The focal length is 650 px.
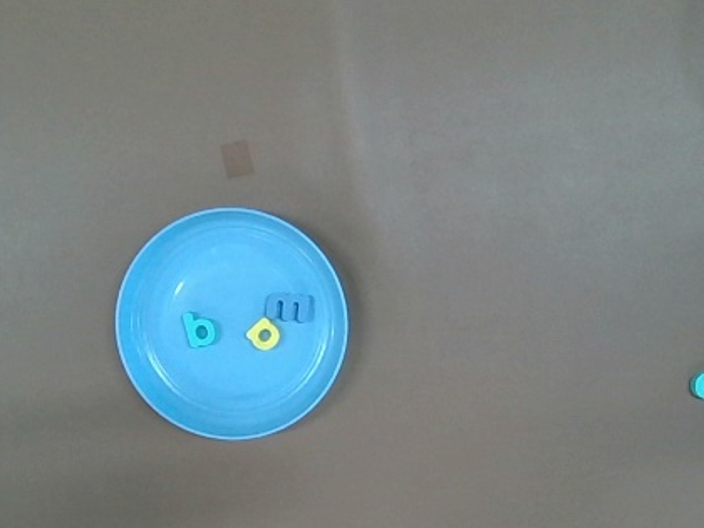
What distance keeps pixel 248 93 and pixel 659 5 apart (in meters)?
0.358

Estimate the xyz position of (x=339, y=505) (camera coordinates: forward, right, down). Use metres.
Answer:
(0.572, -0.011, 0.219)

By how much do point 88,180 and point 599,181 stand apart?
445 mm

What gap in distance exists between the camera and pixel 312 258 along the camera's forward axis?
21.98 inches

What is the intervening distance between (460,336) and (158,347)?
266mm

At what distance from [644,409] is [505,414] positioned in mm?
125

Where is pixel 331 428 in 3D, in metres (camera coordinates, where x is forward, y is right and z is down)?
(0.572, -0.019, 0.147)

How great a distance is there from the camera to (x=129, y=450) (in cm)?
56.5

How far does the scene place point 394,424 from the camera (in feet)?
1.885

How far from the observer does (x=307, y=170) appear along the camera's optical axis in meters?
0.572

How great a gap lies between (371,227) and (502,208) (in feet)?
0.377

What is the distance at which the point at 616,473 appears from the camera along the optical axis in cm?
58.3

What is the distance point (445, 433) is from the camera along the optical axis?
1.890ft

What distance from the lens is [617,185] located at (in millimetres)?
583

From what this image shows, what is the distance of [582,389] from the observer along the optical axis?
1.908 ft

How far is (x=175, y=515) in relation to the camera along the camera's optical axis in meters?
0.566

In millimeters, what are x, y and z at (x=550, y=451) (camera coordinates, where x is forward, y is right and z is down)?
(580, 179, 169)

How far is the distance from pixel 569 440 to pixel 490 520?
102mm
